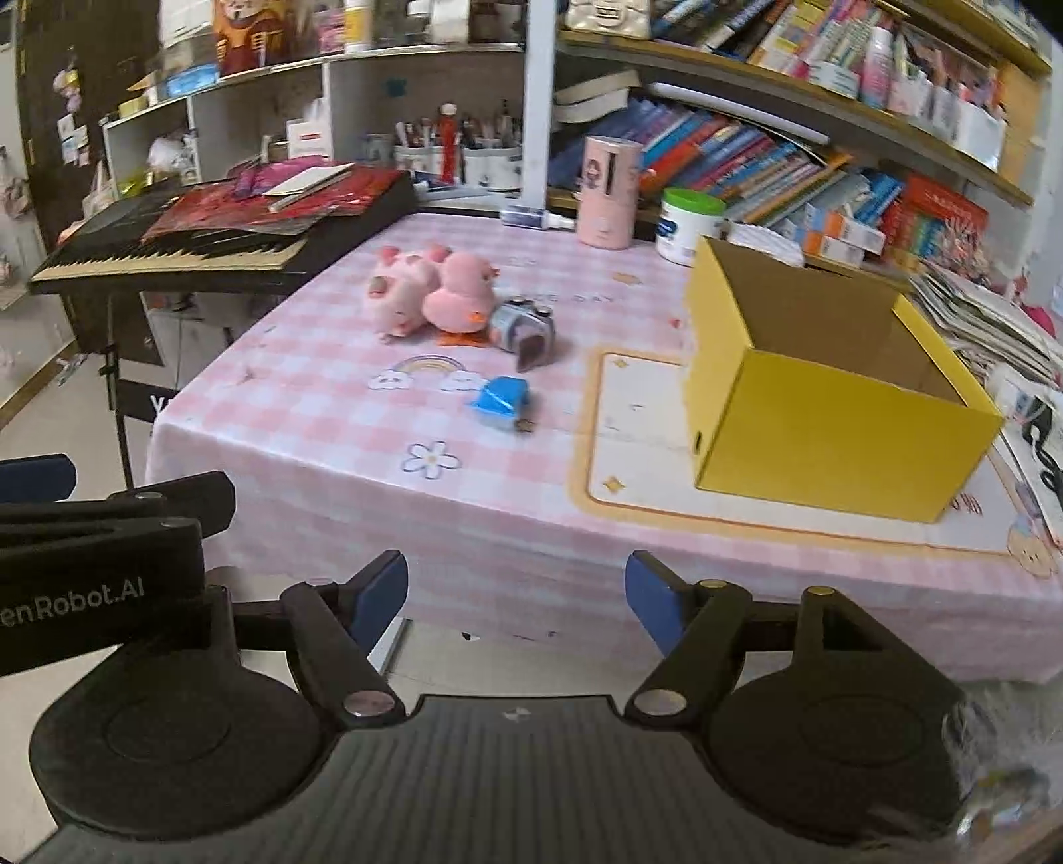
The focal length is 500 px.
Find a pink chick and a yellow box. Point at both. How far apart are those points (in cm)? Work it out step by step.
Pink chick: at (463, 304), depth ≈ 43.2 cm
Yellow box: at (824, 394), depth ≈ 26.6 cm
Offset in the image plane ≈ 25.6 cm
Depth offset = 43.2 - 26.6 = 16.6 cm
Total distance = sqrt(offset in the image plane^2 + depth offset^2) = sqrt(25.6^2 + 16.6^2) = 30.5 cm
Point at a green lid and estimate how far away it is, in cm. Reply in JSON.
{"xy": [684, 199], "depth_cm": 61.8}
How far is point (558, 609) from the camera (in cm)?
37.8
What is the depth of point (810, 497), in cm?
32.3
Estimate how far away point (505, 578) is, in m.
0.364
